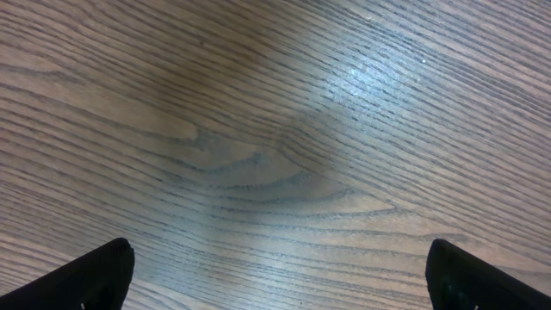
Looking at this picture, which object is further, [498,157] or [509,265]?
[509,265]

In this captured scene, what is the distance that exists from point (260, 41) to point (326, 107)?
52 mm

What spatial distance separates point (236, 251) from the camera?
7.58 inches

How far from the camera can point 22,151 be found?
17.3 cm

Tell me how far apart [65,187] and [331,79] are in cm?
18.1

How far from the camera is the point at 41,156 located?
0.570ft

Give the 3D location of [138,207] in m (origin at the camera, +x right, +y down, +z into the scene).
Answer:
(-0.092, 0.034, 0.183)

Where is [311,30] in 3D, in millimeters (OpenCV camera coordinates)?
(18, -68, 151)

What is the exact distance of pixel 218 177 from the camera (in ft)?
0.58

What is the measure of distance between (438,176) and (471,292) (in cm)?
12.0

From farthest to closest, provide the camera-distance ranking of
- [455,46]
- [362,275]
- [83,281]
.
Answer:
[362,275]
[455,46]
[83,281]

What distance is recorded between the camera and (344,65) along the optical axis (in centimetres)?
15.6

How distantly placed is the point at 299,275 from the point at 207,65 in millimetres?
152

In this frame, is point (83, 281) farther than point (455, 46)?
No

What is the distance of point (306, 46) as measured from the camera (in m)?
0.15

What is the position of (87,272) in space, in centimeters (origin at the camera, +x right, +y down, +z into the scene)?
(-4.9, 3.0, 7.2)

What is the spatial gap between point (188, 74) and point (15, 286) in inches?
8.10

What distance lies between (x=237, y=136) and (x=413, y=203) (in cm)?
12.1

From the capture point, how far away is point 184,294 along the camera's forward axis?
0.20 m

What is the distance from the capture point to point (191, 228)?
188 millimetres

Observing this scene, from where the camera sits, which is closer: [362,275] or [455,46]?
[455,46]

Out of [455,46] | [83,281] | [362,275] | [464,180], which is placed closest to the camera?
[83,281]

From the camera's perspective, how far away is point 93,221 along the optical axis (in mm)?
187
